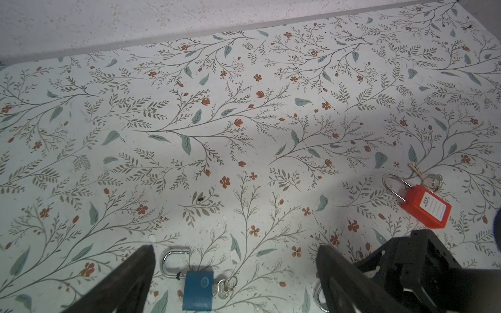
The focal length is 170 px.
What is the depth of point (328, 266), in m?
0.09
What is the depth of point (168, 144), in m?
0.30
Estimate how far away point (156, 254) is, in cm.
23.8
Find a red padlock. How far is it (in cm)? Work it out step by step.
Location: (425, 206)
Opposite edges: (406, 211), (424, 186)
Apparent size = √((424 - 406)² + (211 - 186)²) = 31 px
Actual size ≈ 4.3 cm
Distance from the camera = focal length · actual size / apparent size = 170 · 4.3 / 31 = 23.6 cm
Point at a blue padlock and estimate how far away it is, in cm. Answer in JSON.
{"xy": [198, 290], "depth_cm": 21.2}
